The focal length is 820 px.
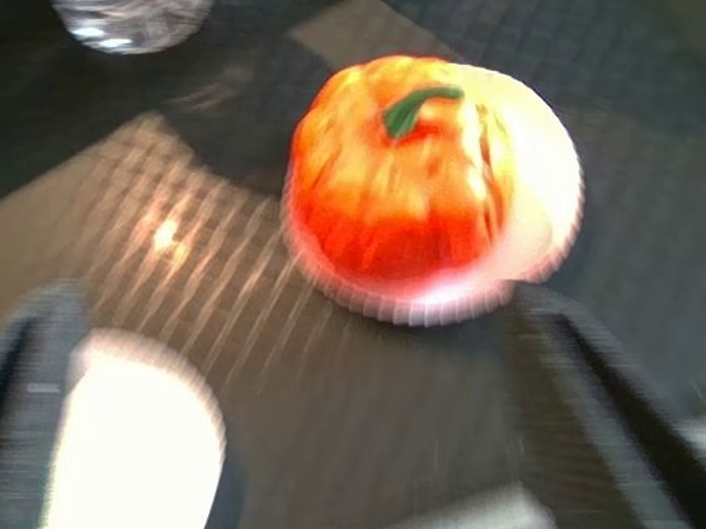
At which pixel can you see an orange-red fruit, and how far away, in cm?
[398,183], 25.7 cm

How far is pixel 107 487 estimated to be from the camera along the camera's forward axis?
0.935ft

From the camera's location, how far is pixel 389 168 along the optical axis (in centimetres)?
25.7

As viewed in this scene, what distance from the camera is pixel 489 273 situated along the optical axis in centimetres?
27.5

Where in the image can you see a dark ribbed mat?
(299, 402)

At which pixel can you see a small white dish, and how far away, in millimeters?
(531, 213), 270 millimeters

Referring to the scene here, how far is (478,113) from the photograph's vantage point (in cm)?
26.0

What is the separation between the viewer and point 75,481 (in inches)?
11.23
